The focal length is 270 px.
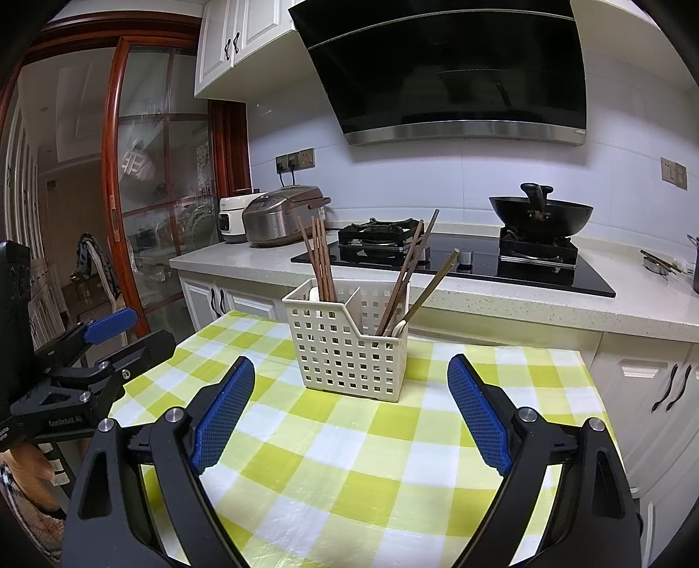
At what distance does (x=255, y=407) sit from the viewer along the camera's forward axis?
344mm

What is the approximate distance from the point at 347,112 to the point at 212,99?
0.98 metres

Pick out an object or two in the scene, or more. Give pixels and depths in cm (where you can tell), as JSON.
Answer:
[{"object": "wood-framed glass door", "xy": [143, 197]}, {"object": "cream lattice utensil basket", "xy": [347, 350], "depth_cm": 32.8}, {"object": "yellow-green checked cloth", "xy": [349, 458], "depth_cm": 26.0}]

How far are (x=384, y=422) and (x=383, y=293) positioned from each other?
0.17 meters

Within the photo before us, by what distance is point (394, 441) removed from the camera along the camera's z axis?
0.914 ft

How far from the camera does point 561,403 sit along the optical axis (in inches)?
10.65

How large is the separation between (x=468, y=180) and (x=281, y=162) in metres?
0.93

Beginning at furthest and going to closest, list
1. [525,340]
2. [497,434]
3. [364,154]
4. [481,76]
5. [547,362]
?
1. [364,154]
2. [481,76]
3. [525,340]
4. [547,362]
5. [497,434]

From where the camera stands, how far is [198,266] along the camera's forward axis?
903mm

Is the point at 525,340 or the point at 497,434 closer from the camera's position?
the point at 497,434

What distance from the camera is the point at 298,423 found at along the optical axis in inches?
12.45

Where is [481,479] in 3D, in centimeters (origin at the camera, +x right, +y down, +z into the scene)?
(13.6, 20.0, 20.7)

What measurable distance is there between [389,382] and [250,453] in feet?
0.65

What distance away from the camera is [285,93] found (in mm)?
1106

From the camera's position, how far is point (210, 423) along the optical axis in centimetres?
7.0

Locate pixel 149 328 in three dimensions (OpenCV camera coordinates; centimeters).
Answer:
(-104.5, 20.3, 109.6)

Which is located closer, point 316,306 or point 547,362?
point 316,306

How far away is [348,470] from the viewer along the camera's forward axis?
0.24 m
